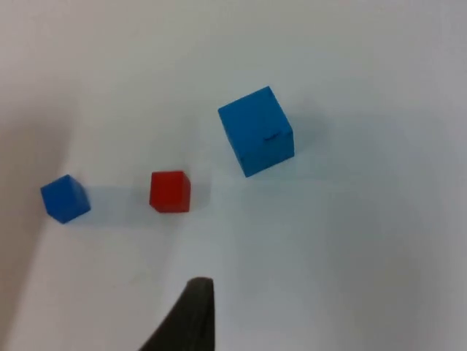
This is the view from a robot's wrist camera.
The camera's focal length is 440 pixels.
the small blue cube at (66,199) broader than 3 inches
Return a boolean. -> False
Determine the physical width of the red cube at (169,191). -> 1.5 inches
